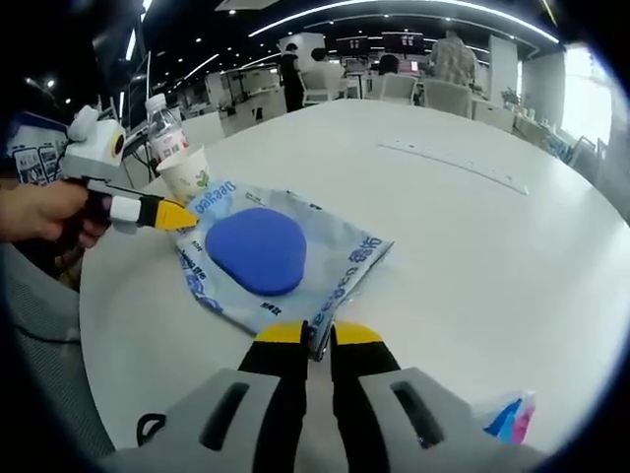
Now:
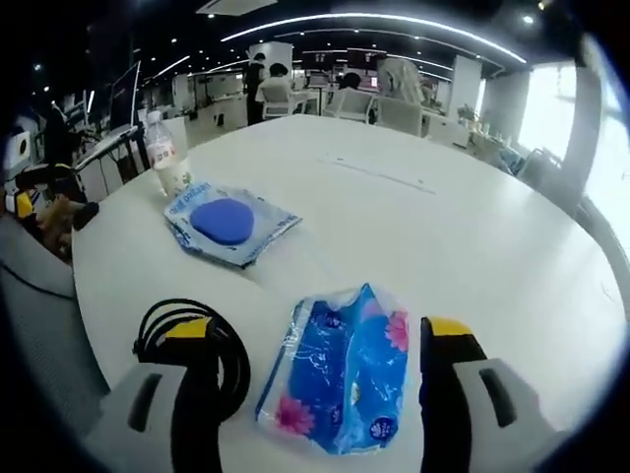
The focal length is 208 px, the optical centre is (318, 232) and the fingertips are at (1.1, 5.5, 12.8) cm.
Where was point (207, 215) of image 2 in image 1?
[231, 237]
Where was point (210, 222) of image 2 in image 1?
[236, 251]
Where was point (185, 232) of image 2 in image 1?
[197, 266]
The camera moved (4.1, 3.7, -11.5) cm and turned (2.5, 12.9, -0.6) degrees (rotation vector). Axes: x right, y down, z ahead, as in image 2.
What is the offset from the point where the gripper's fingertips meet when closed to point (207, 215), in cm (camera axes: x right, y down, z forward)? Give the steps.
In image 1: (231, 237)
Lens distortion: too large to triangulate
Depth by eye ≈ 27.5 cm
Right of the camera ≈ -16.4 cm
Down from the camera ≈ -2.5 cm
Offset = (right, down, depth) − fingertips = (-16.4, -2.5, 27.5) − (1.1, 5.5, 12.8) = (-17.5, -8.0, 14.7) cm
Between the fingers? no
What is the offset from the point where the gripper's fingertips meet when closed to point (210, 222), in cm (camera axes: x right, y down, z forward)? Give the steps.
In image 1: (236, 251)
Lens distortion: too large to triangulate
Depth by eye ≈ 26.4 cm
Right of the camera ≈ -15.2 cm
Down from the camera ≈ -1.4 cm
Offset = (right, down, depth) − fingertips = (-15.2, -1.4, 26.4) − (1.1, 5.5, 12.8) = (-16.3, -6.9, 13.6) cm
Between the fingers? no
